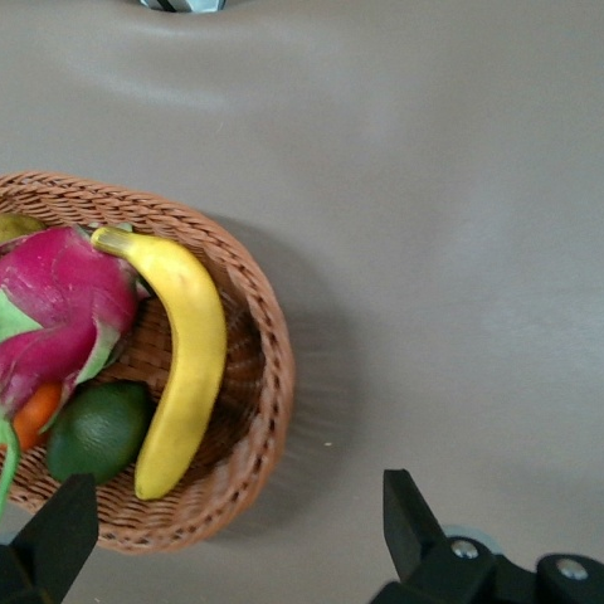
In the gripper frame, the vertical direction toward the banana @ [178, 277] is up.
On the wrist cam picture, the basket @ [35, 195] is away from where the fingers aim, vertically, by 11.8 cm up.
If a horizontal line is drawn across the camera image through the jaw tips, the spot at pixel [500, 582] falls below it.
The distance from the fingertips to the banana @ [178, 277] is 18.0 cm.
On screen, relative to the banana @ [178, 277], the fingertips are lower.
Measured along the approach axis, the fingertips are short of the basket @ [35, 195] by 22.4 cm.
